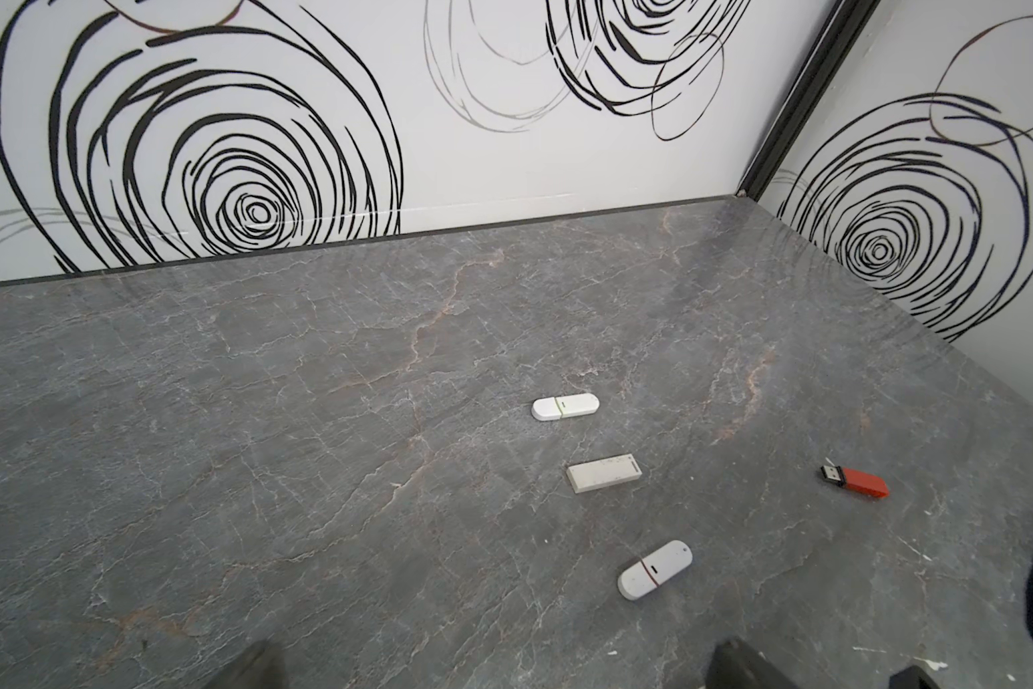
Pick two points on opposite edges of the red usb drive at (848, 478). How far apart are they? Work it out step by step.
Actual size ~ 5.9 cm
Opposite edges: (820, 470), (888, 490)
Apparent size = sqrt((888 - 820)**2 + (490 - 470)**2) = 71 px
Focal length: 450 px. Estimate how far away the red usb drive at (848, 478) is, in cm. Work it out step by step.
Depth = focal length * actual size / apparent size = 450 * 5.9 / 71 = 37.4 cm
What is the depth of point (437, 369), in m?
0.377
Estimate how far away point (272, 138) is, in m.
0.408
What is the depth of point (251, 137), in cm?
39.9
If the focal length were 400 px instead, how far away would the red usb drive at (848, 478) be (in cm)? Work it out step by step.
Depth = focal length * actual size / apparent size = 400 * 5.9 / 71 = 33.2 cm
